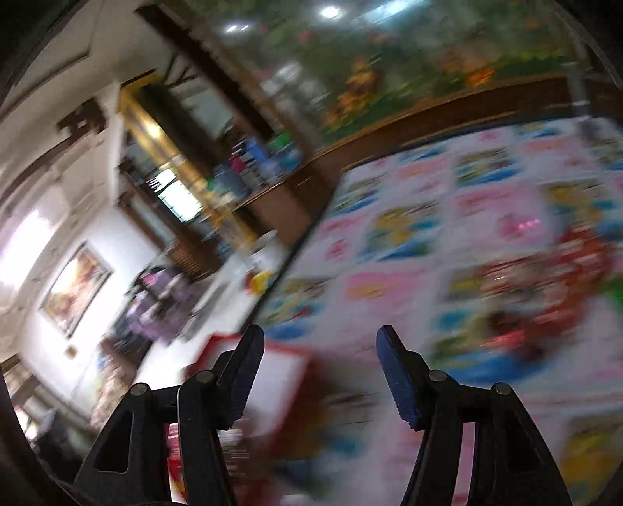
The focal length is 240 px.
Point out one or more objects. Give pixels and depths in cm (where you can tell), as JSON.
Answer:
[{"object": "table", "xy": [409, 233], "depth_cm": 33.2}, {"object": "loose snacks", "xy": [545, 288]}]

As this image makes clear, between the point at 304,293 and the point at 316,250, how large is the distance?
10.8 centimetres

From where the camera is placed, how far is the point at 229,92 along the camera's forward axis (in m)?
1.235

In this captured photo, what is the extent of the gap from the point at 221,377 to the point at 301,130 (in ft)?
5.165

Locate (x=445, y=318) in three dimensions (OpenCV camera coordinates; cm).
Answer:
(12.7, 5.1, 21.1)

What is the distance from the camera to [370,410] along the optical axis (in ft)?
0.628

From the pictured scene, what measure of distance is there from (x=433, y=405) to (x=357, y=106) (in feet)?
4.554

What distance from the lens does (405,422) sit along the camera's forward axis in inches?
6.43

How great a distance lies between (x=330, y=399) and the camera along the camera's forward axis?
8.83 inches

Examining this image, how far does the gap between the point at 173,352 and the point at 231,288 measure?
1.226m

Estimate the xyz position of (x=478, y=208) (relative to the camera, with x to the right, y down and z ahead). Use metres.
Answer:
(0.223, -0.082, 0.271)

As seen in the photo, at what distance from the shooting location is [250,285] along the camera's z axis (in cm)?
229.9

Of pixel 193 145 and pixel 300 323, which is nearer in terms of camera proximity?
pixel 300 323

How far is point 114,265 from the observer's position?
11.649 feet

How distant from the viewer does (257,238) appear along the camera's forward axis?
2.206 m

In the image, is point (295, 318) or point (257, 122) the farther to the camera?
point (257, 122)

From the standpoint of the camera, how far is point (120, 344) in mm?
3040

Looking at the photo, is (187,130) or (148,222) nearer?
(187,130)
